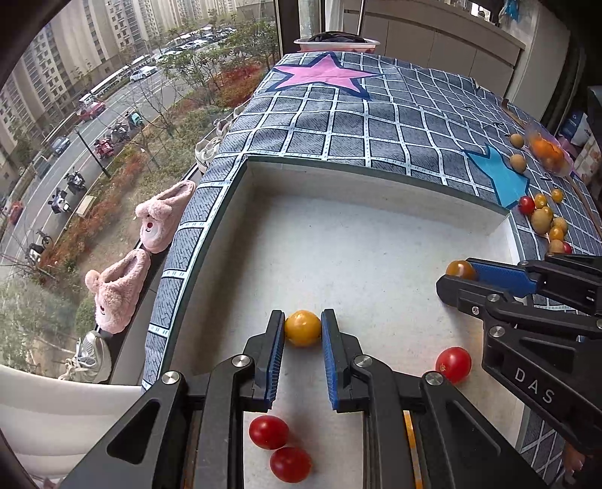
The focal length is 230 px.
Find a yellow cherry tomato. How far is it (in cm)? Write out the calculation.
Pixel: (303, 328)
Endpoints: (302, 309), (302, 347)
Span in pixels = 347 - 309 = 38 px
Actual span ≈ 2.0 cm
Depth = focal length × actual span / span in pixels = 230 × 2.0 / 38 = 12.1 cm
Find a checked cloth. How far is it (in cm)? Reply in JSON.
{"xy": [376, 124], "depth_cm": 22.6}
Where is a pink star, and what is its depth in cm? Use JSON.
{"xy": [324, 75], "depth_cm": 30.4}
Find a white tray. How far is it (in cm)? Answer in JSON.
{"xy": [376, 181], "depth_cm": 14.8}
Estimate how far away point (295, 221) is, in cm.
16.4
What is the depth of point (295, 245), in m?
0.155
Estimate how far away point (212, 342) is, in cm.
12.7
